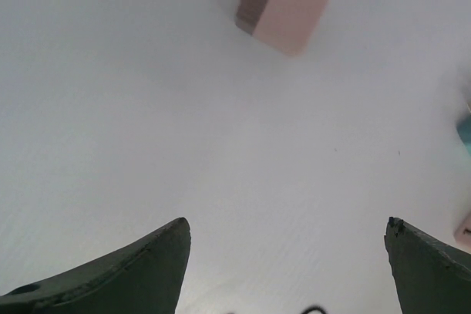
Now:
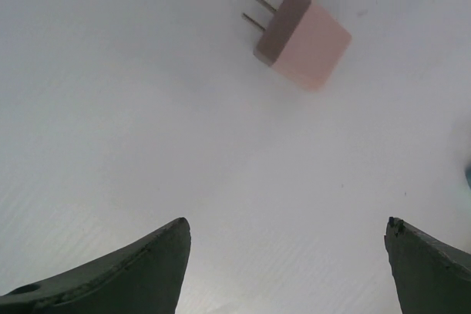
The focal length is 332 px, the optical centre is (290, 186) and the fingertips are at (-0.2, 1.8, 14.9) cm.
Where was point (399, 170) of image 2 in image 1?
[390, 131]
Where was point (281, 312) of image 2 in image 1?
[288, 283]
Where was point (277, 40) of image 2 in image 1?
[255, 3]
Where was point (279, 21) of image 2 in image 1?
out of view
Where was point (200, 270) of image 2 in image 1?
[201, 246]
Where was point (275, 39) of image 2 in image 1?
[254, 4]
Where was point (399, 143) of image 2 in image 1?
[387, 103]
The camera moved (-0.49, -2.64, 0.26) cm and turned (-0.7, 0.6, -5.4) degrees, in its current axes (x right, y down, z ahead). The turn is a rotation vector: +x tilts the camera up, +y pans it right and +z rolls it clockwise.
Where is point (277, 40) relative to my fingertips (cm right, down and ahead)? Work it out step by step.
In image 1: (255, 3)
Lens distortion: small
Corrected for the turn = (255, 3) rotated by (0.7, -0.6, 5.4) degrees = (269, -5)
Shift in y = -5 − 40 = -45 px
Pixels from centre = -5 − 186 = -191 px
Depth = (focal length × move down − pixels from centre × move ahead) ÷ shift = (332 × (-2.64) − (-191) × 0.26) ÷ (-45) = (-876.48 − (-49.66)) ÷ (-45) = -826.82 ÷ (-45) = 18.4 cm
Right of the camera = (x − centre x) × depth ÷ focal length = (277 − 290) × 18.4 ÷ 332 = -0.7 cm
Down from the camera = (y − centre y) × depth ÷ focal length = (40 − 186) × 18.4 ÷ 332 = -8.1 cm
From the fingertips = (right, down, depth) − fingertips = (-0.7, -8.1, 18.4) − (-0.2, 1.8, 14.9) = (-0.5, -9.9, 3.5) cm
Would closing now pinch that exact spot? no
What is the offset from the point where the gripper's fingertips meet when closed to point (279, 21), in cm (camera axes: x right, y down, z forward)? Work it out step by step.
In image 1: out of view, so can't triangulate
Estimated depth ≈ 18.8 cm
Right of the camera = (x − centre x) × depth ÷ focal length = (279 − 290) × 18.8 ÷ 332 = -0.6 cm
Down from the camera = (y − centre y) × depth ÷ focal length = (21 − 186) × 18.8 ÷ 332 = -9.3 cm
From the fingertips = (right, down, depth) − fingertips = (-0.6, -9.3, 18.8) − (-0.2, 1.8, 14.9) = (-0.4, -11.1, 3.9) cm
Would closing now pinch that exact spot? no
